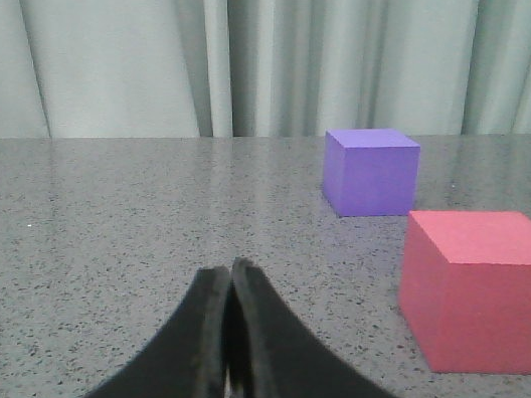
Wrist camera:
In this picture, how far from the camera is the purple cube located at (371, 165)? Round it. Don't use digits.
Thirty-nine centimetres.
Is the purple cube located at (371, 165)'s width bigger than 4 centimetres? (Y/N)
Y.
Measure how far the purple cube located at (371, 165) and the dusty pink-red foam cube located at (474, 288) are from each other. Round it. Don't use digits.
Eighteen centimetres.
